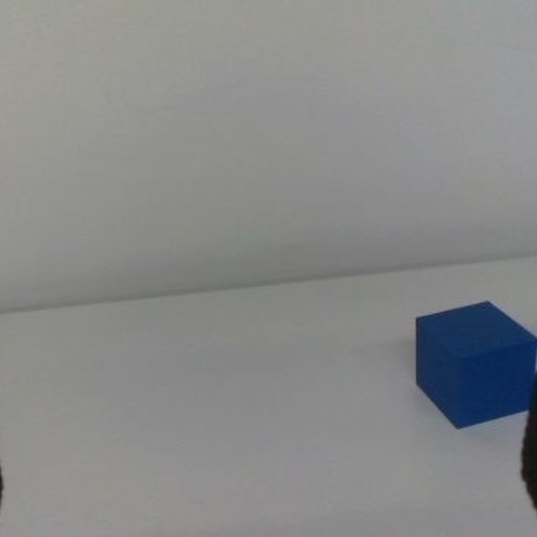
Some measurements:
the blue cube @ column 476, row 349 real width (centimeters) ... 8
